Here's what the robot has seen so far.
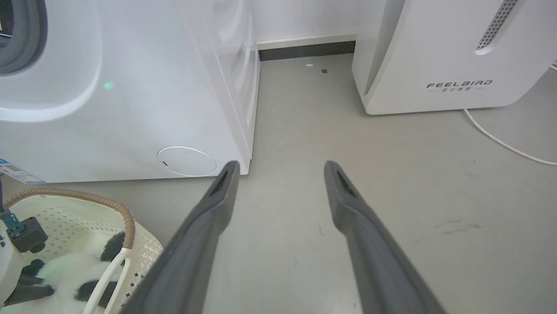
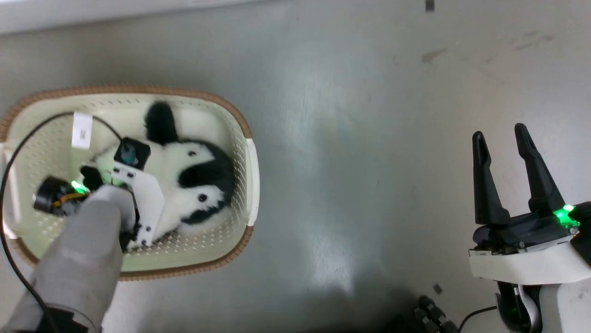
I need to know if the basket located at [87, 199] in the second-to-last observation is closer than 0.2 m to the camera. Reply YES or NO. NO.
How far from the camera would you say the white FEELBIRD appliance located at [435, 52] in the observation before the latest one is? The depth at the white FEELBIRD appliance located at [435, 52] in the observation before the latest one is 0.408 m.
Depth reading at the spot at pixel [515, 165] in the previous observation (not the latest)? The z-distance from the camera to the spot at pixel [515, 165] in the previous observation (not the latest) is 0.449 m.
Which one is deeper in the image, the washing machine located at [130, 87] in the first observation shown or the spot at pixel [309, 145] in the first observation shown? When the spot at pixel [309, 145] in the first observation shown and the washing machine located at [130, 87] in the first observation shown are compared by camera distance, the farther is the spot at pixel [309, 145] in the first observation shown.
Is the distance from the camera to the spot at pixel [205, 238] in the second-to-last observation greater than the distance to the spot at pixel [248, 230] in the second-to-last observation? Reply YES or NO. NO.
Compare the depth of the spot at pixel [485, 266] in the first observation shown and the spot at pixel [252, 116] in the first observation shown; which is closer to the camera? Checking the spot at pixel [485, 266] in the first observation shown against the spot at pixel [252, 116] in the first observation shown, the one with less depth is the spot at pixel [485, 266] in the first observation shown.
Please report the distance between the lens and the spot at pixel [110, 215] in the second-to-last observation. From the lens, the spot at pixel [110, 215] in the second-to-last observation is about 0.361 m away.
